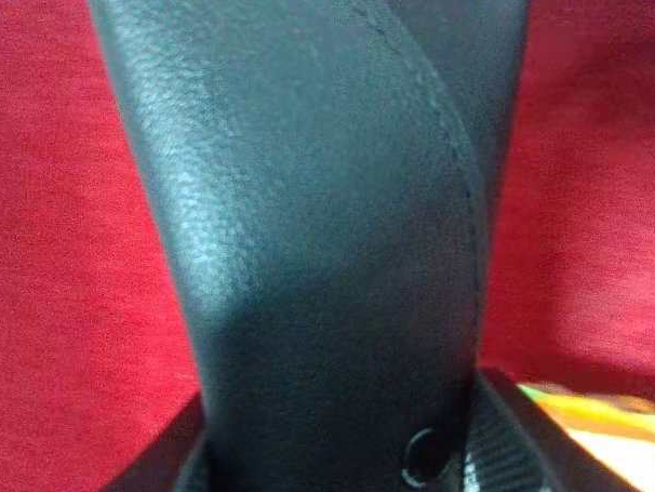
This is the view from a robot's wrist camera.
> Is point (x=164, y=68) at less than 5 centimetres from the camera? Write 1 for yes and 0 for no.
0
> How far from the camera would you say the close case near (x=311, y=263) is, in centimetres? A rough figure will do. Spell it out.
Nine centimetres.
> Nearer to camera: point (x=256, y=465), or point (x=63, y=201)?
Point (x=256, y=465).
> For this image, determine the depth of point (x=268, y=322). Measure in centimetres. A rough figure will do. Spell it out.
Nine centimetres.
